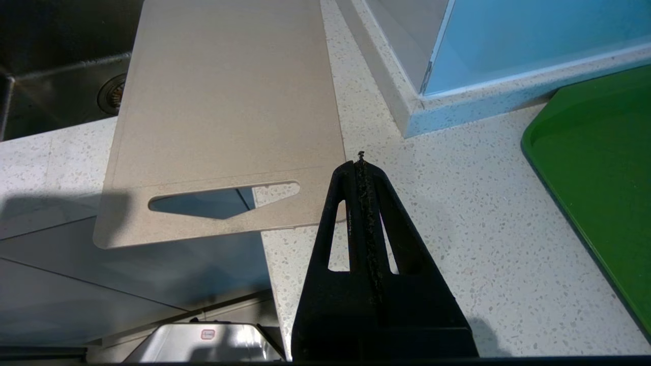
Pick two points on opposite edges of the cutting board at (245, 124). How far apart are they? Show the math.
Actual size ~ 23.0 cm
Edge pixels: (117, 124), (338, 124)
Size in the image = 338 - 117 = 221 px
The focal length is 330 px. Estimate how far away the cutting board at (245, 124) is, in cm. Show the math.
Depth = focal length * actual size / size in the image = 330 * 23.0 / 221 = 34.3 cm
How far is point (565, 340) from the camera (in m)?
0.252
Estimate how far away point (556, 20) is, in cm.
27.2
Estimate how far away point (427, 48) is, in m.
0.278
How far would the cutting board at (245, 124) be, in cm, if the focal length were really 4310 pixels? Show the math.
Depth = focal length * actual size / size in the image = 4310 * 23.0 / 221 = 448.6 cm
